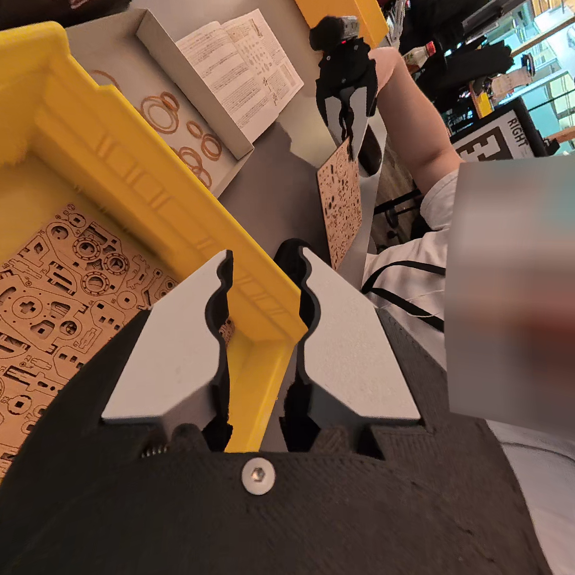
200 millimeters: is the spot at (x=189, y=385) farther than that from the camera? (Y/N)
N.
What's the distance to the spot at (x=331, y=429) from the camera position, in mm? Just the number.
62
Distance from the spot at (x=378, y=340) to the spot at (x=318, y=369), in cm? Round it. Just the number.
2
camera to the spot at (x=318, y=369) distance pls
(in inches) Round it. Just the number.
3
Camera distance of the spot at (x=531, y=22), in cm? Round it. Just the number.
481
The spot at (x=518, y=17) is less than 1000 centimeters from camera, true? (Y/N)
Y.
